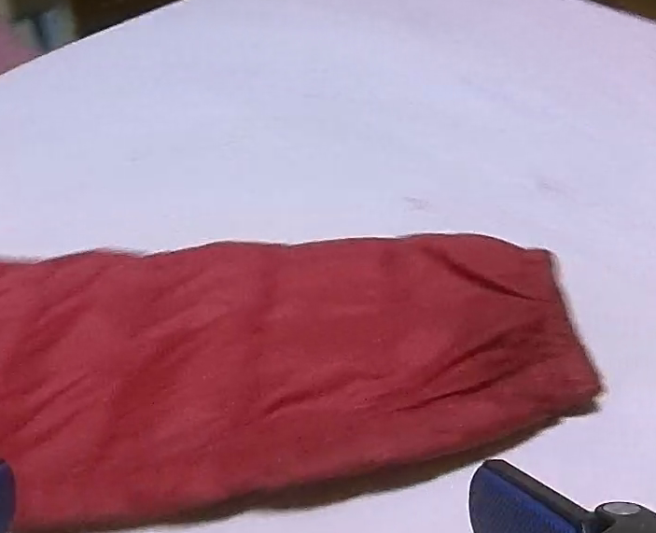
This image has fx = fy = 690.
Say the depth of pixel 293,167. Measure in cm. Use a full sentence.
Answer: In this image, the depth of pixel 293,167 is roughly 38.5 centimeters.
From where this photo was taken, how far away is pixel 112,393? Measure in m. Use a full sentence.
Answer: Pixel 112,393 lies at roughly 0.250 meters from the camera.
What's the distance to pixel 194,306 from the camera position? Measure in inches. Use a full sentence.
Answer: Pixel 194,306 is at a depth of 11.1 inches.
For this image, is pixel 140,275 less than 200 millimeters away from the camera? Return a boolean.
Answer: false
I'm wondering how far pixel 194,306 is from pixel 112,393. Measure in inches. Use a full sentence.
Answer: Measured in 3D, the distance from pixel 112,393 to pixel 194,306 is 2.0 inches.
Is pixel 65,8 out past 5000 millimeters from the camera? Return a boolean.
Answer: false
